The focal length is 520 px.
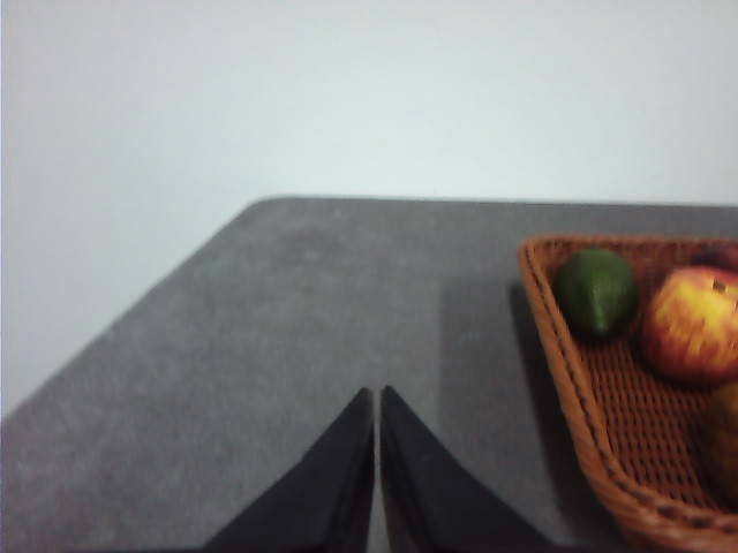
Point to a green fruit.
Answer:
[596, 292]

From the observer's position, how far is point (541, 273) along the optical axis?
37.8cm

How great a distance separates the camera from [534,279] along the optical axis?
37.3cm

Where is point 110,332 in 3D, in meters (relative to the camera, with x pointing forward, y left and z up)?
(0.424, 0.216, -0.044)

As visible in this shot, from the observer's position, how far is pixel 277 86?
680 mm

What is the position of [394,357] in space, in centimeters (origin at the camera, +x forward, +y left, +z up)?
(38.7, -1.3, -6.0)

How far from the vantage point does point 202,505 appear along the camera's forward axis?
0.888 ft

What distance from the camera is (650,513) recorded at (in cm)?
19.5

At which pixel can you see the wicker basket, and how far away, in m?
[601, 426], 0.234 m

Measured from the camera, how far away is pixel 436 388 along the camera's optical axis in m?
0.354

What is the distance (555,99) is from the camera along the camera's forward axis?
0.660 meters

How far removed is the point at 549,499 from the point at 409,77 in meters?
0.539

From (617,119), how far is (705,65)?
11.2 cm

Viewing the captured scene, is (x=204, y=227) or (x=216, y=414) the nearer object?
(x=216, y=414)

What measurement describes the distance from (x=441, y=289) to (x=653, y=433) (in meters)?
0.222

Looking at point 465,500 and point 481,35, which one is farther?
point 481,35

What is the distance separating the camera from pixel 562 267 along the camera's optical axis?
1.346 feet

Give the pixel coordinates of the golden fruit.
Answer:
(724, 444)

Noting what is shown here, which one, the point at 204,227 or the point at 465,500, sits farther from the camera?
the point at 204,227

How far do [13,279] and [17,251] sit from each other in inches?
2.03
